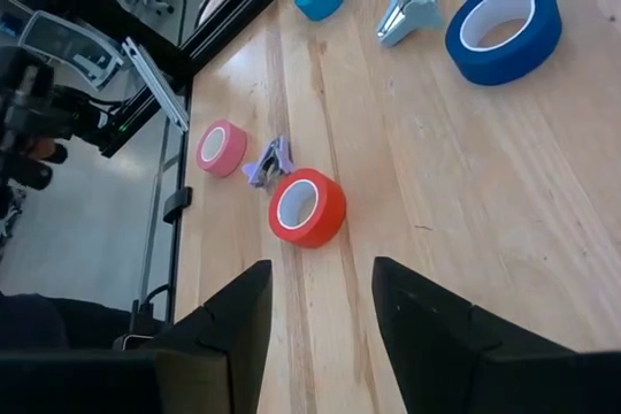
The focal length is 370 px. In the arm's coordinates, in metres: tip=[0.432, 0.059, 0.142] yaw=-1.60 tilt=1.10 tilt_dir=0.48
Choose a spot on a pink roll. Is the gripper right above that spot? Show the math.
Pink roll: pixel (221, 146)
Spot straight below the gripper: (487, 342)
Gap right in the image ≈ -0.206 m
Gap up in the image ≈ 0.226 m
Image right, in the arm's axes = (cos(yaw), sin(yaw)) = (cos(-1.60), sin(-1.60)) = (-0.029, -1.000)
Image up, in the arm's axes = (-sin(yaw), cos(yaw)) = (1.000, -0.029)
Move = gap right × image right + gap up × image up = -0.206 × (-0.029, -1.000) + 0.226 × (1.000, -0.029) = (0.232, 0.199) m
New position = tip + move = (0.432, 0.059) + (0.232, 0.199) = (0.664, 0.258) m
Distance to move = √(0.232² + 0.199²) = 0.306 m
Lined up (within 0.02 m)? 0.306 ≥ 0.02, so no
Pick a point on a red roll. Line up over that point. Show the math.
Red roll: pixel (307, 207)
Spot straight below the gripper: (487, 342)
Gap right in the image ≈ -0.101 m
Gap up in the image ≈ 0.114 m
Image right, in the arm's axes = (cos(yaw), sin(yaw)) = (cos(-1.60), sin(-1.60)) = (-0.029, -1.000)
Image up, in the arm's axes = (-sin(yaw), cos(yaw)) = (1.000, -0.029)
Move = gap right × image right + gap up × image up = -0.101 × (-0.029, -1.000) + 0.114 × (1.000, -0.029) = (0.117, 0.098) m
New position = tip + move = (0.432, 0.059) + (0.117, 0.098) = (0.549, 0.157) m
Distance to move = √(0.117² + 0.098²) = 0.153 m
Lined up before the move (within 0.02 m)? 0.153 ≥ 0.02, so no
